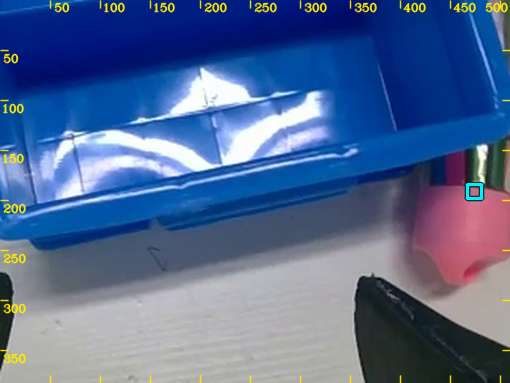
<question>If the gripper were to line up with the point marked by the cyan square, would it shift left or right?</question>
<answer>right</answer>
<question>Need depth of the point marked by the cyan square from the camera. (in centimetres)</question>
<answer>26.6 cm</answer>
